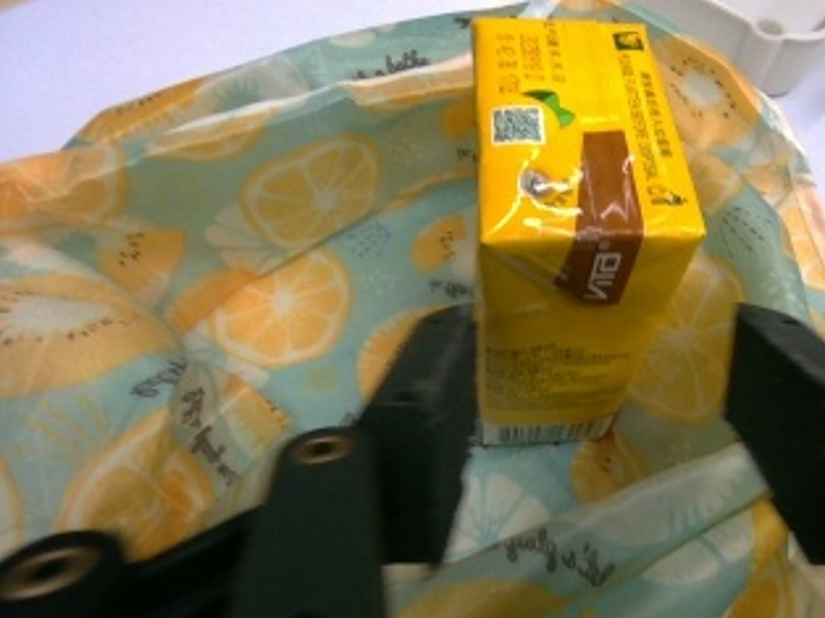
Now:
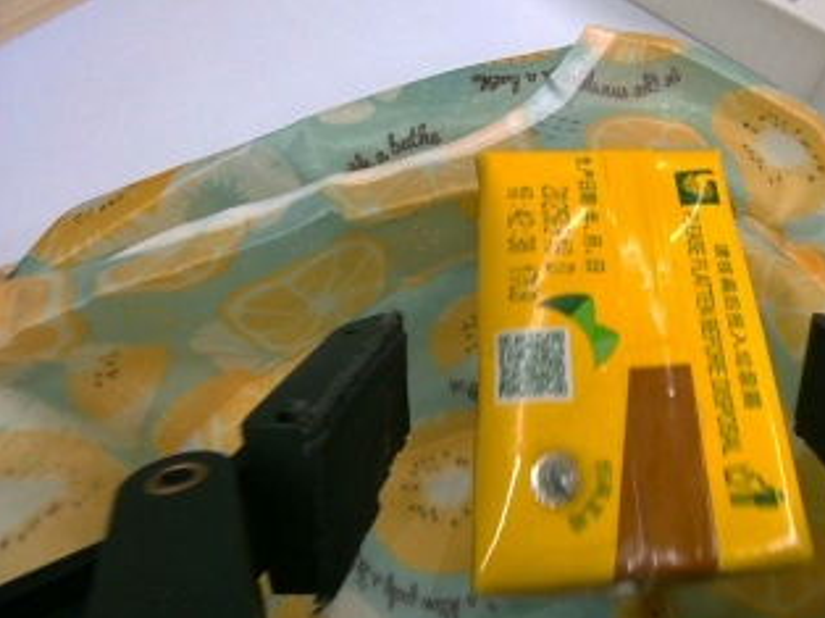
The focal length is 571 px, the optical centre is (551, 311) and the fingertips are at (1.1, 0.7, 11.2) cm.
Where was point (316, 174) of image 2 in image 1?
[326, 83]
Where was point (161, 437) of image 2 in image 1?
[172, 319]
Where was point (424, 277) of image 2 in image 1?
[406, 200]
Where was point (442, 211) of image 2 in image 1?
[428, 127]
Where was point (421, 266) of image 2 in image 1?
[406, 184]
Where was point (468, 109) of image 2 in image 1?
[451, 42]
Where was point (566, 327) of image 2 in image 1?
[539, 106]
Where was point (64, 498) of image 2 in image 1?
[113, 317]
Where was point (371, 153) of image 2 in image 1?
[372, 71]
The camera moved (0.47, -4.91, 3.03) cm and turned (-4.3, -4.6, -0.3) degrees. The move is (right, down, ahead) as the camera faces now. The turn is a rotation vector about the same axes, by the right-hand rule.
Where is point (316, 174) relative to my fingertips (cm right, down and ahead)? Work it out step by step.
In image 1: (326, 83)
Lens distortion: small
Without the rotation = (326, 83) rotated by (4.3, 4.6, 0.3) degrees = (372, 38)
Shift in y = 38 − 174 = -136 px
Pixels from centre = 38 − 311 = -273 px
Depth = (focal length × move down − pixels from centre × move ahead) / shift = (571 × (-4.91) − (-273) × 3.03) / (-136) = (-2803.61 − (-827.19)) / (-136) = -1976.42 / (-136) = 14.5 cm
Right of the camera = (x − centre x) × depth / focal length = (316 − 551) × 14.5 / 571 = -6.0 cm
Down from the camera = (y − centre y) × depth / focal length = (174 − 311) × 14.5 / 571 = -3.5 cm
Offset = (right, down, depth) − fingertips = (-6.0, -3.5, 14.5) − (1.1, 0.7, 11.2) = (-7.1, -4.2, 3.3) cm
Would the fingertips close on that exact spot? no
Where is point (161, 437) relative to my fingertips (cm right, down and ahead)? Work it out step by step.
In image 1: (172, 319)
Lens distortion: small
Without the rotation = (172, 319) rotated by (4.3, 4.6, 0.3) degrees = (234, 275)
Shift in y = 275 − 437 = -162 px
Pixels from centre = 275 − 311 = -36 px
Depth = (focal length × move down − pixels from centre × move ahead) / shift = (571 × (-4.91) − (-36) × 3.03) / (-162) = (-2803.61 − (-109.08)) / (-162) = -2694.53 / (-162) = 16.6 cm
Right of the camera ≈ -11.5 cm
Down from the camera ≈ 3.7 cm
Offset = (right, down, depth) − fingertips = (-11.5, 3.7, 16.6) − (1.1, 0.7, 11.2) = (-12.6, 3.0, 5.4) cm
Would the fingertips close on that exact spot? no
